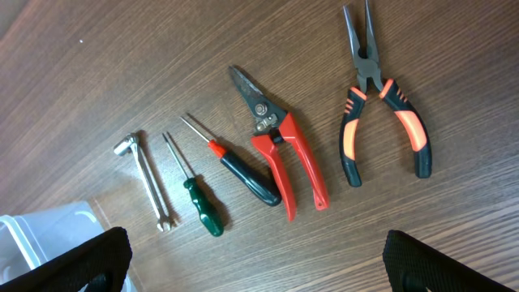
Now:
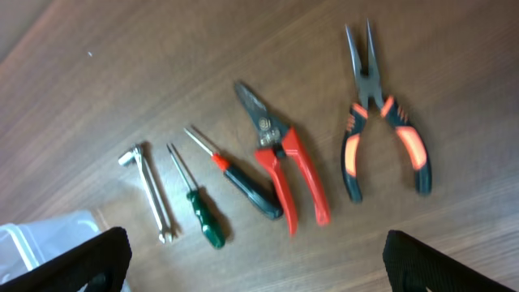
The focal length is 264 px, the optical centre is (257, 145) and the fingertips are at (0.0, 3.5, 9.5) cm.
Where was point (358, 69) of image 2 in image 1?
[356, 50]
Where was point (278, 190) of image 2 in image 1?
[276, 176]
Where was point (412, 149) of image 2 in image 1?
[412, 132]
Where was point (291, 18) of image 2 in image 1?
out of view
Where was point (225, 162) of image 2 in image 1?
[222, 149]
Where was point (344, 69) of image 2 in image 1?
[342, 50]
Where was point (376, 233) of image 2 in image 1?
[375, 217]
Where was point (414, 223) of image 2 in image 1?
[414, 205]
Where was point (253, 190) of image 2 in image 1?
[250, 176]
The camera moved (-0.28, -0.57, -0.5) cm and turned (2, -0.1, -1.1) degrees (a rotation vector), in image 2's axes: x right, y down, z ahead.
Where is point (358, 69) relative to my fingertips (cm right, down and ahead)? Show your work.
In image 1: (356, 50)
Lens distortion: small
Without the rotation = (356, 50) rotated by (-2, 0.1, 1.1) degrees = (357, 62)
Disparity in y = 62 - 69 = -7 px, too small to triangulate
Depth ≈ 24.1 cm
Right of the camera = (x - centre x) × depth / focal length = (358 - 257) × 24.1 / 264 = 9.2 cm
Down from the camera = (y - centre y) × depth / focal length = (69 - 145) × 24.1 / 264 = -6.9 cm
Offset = (right, down, depth) - fingertips = (9.2, -6.9, 24.1) - (0.0, 3.5, 9.5) = (9.2, -10.4, 14.6) cm
Between the fingers? no
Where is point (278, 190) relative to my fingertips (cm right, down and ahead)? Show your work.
In image 1: (276, 176)
Lens distortion: small
Without the rotation = (276, 176) rotated by (-2, 0.1, 1.1) degrees = (276, 186)
Disparity in y = 186 - 190 = -4 px, too small to triangulate
Depth ≈ 26.8 cm
Right of the camera = (x - centre x) × depth / focal length = (278 - 257) × 26.8 / 264 = 2.1 cm
Down from the camera = (y - centre y) × depth / focal length = (190 - 145) × 26.8 / 264 = 4.6 cm
Offset = (right, down, depth) - fingertips = (2.1, 4.6, 26.8) - (0.0, 3.5, 9.5) = (2.1, 1.1, 17.3) cm
Between the fingers? no
